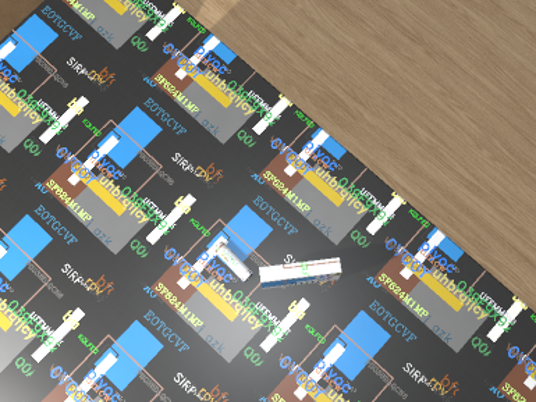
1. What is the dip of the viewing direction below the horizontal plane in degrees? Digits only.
77
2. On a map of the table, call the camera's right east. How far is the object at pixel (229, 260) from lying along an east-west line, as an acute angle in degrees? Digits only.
46
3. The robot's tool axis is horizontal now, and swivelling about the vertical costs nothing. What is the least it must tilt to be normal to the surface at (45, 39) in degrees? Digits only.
90
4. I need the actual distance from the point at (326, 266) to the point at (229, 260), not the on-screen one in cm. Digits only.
11.6
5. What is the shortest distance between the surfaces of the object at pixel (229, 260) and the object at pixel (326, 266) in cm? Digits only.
0.8
